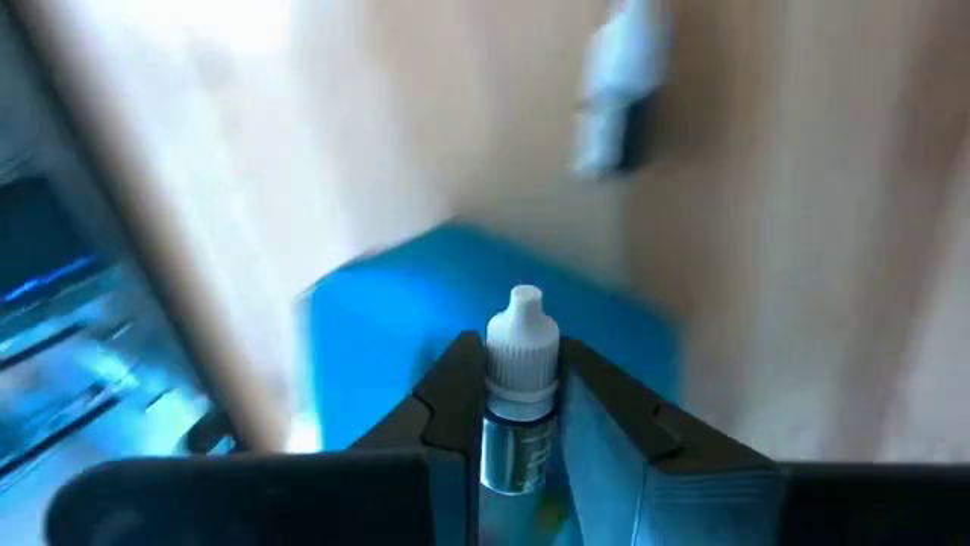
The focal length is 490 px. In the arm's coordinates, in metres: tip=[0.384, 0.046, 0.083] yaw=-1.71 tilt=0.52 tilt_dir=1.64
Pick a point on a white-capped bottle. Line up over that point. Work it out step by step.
White-capped bottle: pixel (519, 398)
Going straight down, the gripper lands at: (625, 248)
Gap right in the image ≈ 0.005 m, ignoring height (the point only appears left of the landing spot because of the viewpoint)
Gap up in the image ≈ 0.006 m, ignoring height (the point only appears below the landing spot because of the viewpoint)
Image right, in the arm's axes = (cos(yaw), sin(yaw)) = (cos(-1.71), sin(-1.71)) = (-0.139, -0.990)
Image up, in the arm's axes = (-sin(yaw), cos(yaw)) = (0.990, -0.139)
Move = gap right × image right + gap up × image up = 0.005 × (-0.139, -0.990) + 0.006 × (0.990, -0.139) = (0.005, -0.006) m
New position = tip + move = (0.384, 0.046) + (0.005, -0.006) = (0.389, 0.040) m
Length of the move = √(0.005² + (-0.006)²) = 0.008 m
Lined up before moving (within 0.02 m)? 0.008 < 0.02, so yes
